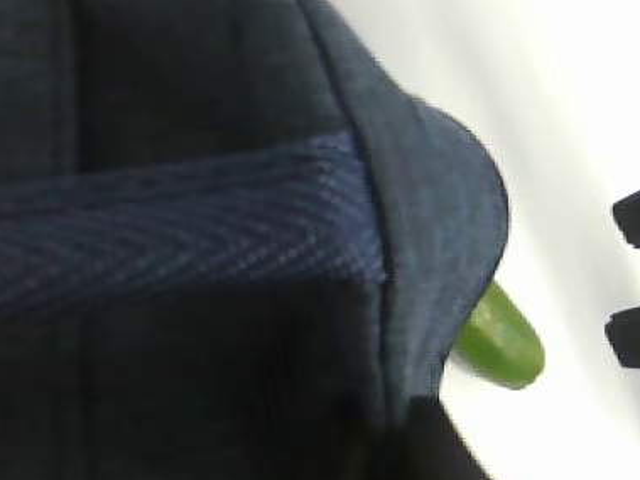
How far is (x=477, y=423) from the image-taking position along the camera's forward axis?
1.428ft

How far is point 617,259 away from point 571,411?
112 millimetres

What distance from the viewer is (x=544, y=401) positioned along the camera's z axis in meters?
0.470

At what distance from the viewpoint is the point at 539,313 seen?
0.478 metres

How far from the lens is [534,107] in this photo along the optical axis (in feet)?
1.659

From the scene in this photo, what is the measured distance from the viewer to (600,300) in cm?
51.6

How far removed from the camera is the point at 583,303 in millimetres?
505

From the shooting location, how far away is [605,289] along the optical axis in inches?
20.53

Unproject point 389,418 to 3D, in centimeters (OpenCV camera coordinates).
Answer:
(0.9, 2.3, 10.6)

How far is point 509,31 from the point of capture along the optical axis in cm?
50.1

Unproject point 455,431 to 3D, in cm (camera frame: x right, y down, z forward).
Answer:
(1.7, 2.5, 10.5)

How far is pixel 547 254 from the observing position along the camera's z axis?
1.615 feet

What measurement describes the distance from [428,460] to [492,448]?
14.30 inches

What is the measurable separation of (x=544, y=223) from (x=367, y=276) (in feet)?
1.342

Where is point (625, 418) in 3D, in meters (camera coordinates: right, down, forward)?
(0.193, 0.113, 0.515)

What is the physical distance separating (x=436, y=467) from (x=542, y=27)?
1.561ft
